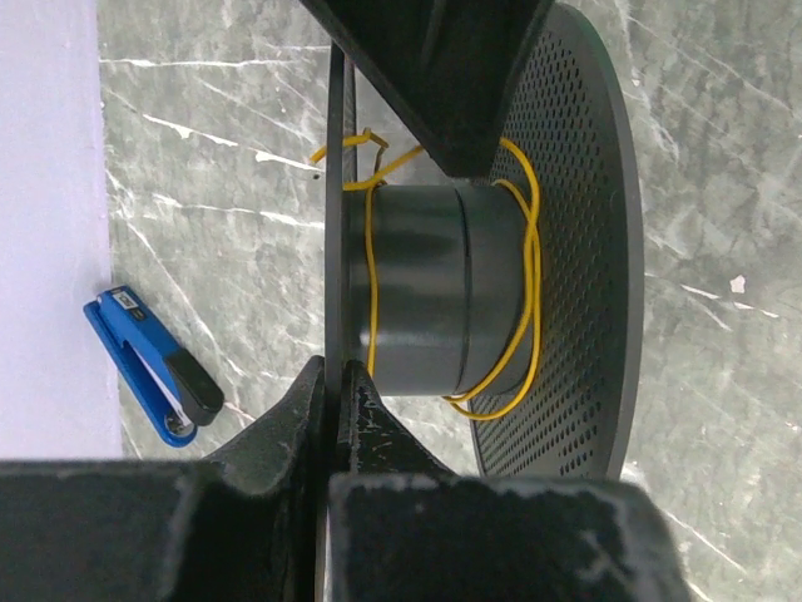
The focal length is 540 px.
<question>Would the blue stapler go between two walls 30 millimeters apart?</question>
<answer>No</answer>
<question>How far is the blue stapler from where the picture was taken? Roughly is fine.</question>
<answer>About 457 millimeters from the camera.</answer>
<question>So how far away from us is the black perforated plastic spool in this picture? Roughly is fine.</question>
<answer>It's roughly 152 millimeters from the lens.</answer>
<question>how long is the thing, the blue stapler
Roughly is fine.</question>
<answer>143 millimeters end to end.</answer>
